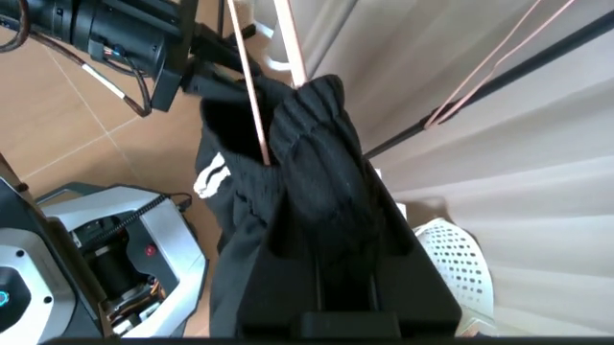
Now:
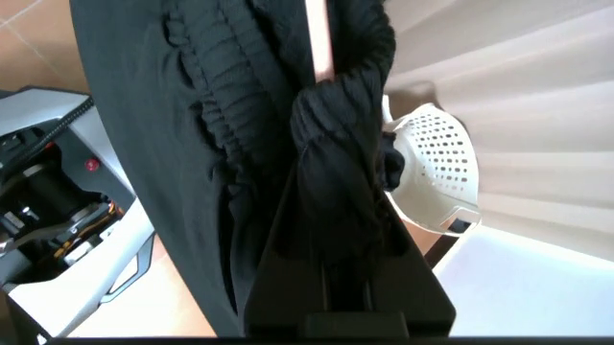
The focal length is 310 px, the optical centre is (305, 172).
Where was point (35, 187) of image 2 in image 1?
[101, 265]
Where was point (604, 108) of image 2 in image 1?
[592, 238]
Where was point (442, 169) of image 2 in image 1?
[458, 278]
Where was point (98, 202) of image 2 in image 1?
[144, 283]
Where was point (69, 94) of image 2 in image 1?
[146, 192]
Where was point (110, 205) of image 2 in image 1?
[153, 287]
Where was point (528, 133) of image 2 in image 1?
[532, 252]
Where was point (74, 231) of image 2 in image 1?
[116, 309]
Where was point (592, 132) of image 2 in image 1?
[588, 257]
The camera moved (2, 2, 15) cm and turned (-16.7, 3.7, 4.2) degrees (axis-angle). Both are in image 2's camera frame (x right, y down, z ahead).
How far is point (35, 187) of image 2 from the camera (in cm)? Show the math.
Same point in image 1: (101, 265)
Lens distortion: small
Corrected for the turn = (101, 265) rotated by (16.7, -3.7, -4.2) degrees = (87, 189)
Disparity in x = 87 - 35 = 52 px
Pixels from centre = 87 - 305 = -218 px
Depth = (focal length × move right - pixels from centre × move ahead) / disparity = (310 × 2 - (-218) × 15) / 52 = (620 - (-3270)) / 52 = 3890 / 52 = 74.8 cm
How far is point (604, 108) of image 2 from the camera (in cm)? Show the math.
Same point in image 1: (592, 238)
Lens distortion: small
Corrected for the turn = (592, 238) rotated by (16.7, -3.7, -4.2) degrees = (555, 126)
Disparity in x = 555 - 604 = -49 px
Pixels from centre = 555 - 305 = 250 px
Depth = (focal length × move right - pixels from centre × move ahead) / disparity = (310 × 2 - 250 × 15) / (-49) = (620 - 3750) / (-49) = -3130 / (-49) = 63.9 cm
